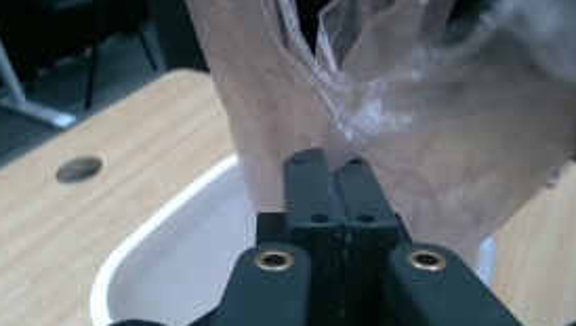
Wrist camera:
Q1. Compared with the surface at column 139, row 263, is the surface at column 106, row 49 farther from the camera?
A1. Yes

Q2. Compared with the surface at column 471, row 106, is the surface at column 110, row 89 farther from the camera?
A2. Yes

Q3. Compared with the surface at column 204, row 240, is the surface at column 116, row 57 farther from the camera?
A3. Yes

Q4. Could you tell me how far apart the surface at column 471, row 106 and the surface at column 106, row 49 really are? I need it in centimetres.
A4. 261.5

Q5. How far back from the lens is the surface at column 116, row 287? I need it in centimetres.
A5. 17.1

